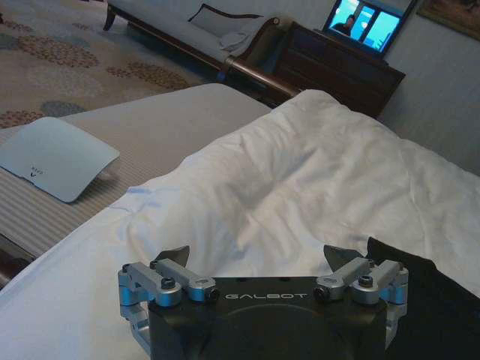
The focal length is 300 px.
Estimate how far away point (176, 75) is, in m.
2.828
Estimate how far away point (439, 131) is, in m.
3.046
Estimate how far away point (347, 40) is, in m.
2.998
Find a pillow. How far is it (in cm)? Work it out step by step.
Pixel: (232, 40)
Edge pixels: (220, 48), (244, 33)
Size in pixels = √((244 - 220)² + (48 - 33)²) = 28 px
Real size ≈ 26.6 cm
Depth = focal length × real size / size in pixels = 300 × 26.6 / 28 = 285.0 cm
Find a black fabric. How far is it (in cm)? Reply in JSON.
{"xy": [432, 311], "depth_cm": 38.8}
